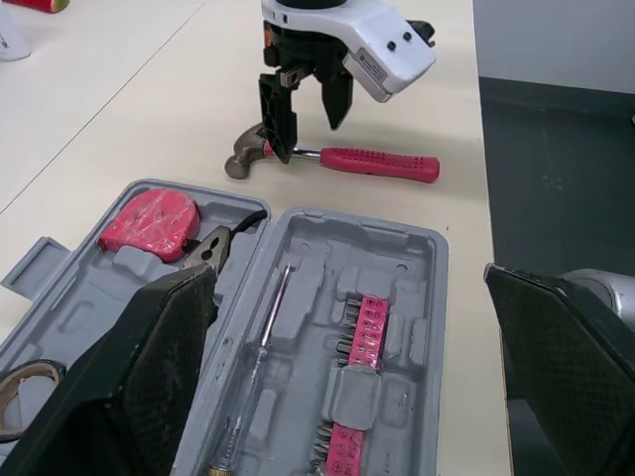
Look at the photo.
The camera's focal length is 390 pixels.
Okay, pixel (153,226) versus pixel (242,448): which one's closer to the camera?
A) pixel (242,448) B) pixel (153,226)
A
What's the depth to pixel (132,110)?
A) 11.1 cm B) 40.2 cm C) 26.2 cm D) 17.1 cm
B
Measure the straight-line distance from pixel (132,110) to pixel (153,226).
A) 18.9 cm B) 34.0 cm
A
